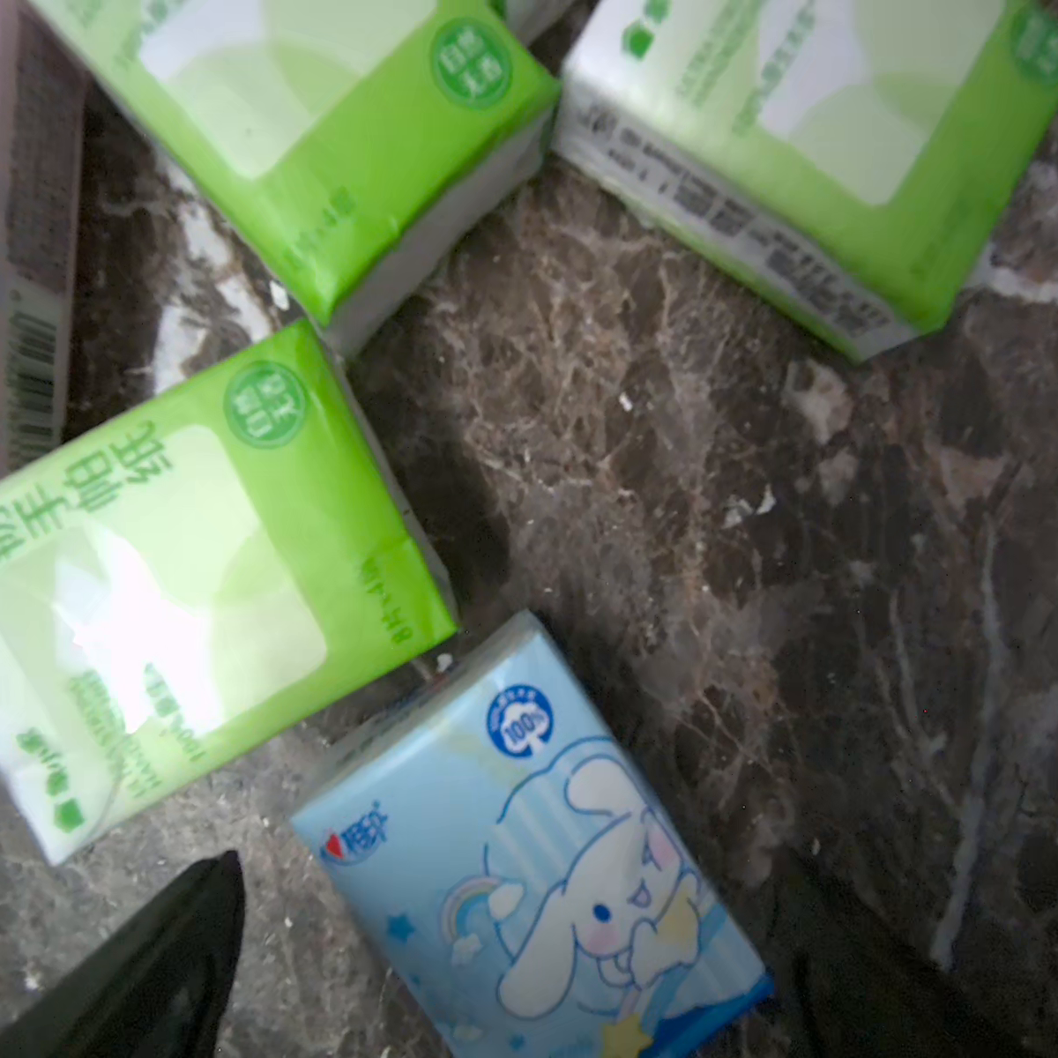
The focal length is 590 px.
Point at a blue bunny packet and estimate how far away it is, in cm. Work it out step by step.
Location: (540, 824)
Opposite edges: (396, 975), (657, 797)
Span in the image = sqrt((657 - 396)^2 + (975 - 797)^2) = 316 px
True span ≈ 5.1 cm
Distance from the camera = focal length * true span / span in the image = 590 * 5.1 / 316 = 9.5 cm
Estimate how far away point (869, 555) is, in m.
0.126
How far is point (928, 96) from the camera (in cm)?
9.3
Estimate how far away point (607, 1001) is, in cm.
10.0
